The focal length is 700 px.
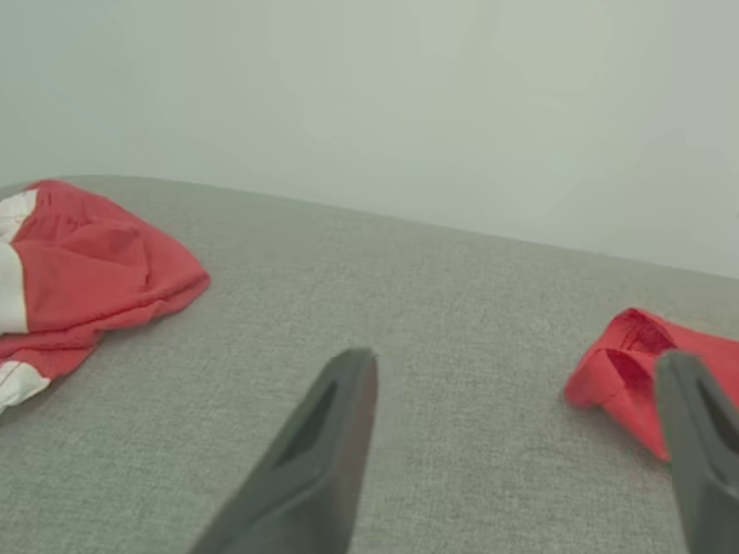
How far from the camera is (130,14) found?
26.44 inches

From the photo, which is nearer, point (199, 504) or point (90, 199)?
point (199, 504)

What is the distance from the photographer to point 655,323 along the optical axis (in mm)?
329

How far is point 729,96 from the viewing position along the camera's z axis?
0.60 m

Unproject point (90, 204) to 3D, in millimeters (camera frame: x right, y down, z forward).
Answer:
(-143, -36, 397)

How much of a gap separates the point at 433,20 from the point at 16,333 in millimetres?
448

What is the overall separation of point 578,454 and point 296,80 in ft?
1.61

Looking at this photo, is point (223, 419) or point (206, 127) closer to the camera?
point (223, 419)

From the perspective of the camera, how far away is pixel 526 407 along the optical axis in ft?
0.96

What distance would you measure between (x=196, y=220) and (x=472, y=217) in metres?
0.30

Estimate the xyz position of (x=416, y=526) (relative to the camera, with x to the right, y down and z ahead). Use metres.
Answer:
(0.016, 0.087, 0.236)

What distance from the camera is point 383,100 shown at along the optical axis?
0.66 metres

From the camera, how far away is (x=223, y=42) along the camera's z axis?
0.67 m

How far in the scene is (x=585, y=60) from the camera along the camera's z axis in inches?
24.05

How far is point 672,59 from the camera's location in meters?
0.60

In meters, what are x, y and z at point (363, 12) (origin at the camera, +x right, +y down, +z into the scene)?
(-0.001, -0.227, 0.632)

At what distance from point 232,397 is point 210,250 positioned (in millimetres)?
142

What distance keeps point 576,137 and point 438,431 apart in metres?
0.44

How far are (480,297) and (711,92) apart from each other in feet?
1.22

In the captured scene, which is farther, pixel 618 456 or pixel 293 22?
pixel 293 22

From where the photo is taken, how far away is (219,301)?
1.187ft

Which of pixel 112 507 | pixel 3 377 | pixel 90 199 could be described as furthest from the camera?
pixel 90 199

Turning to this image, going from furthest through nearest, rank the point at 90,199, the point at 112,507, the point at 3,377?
the point at 90,199, the point at 3,377, the point at 112,507
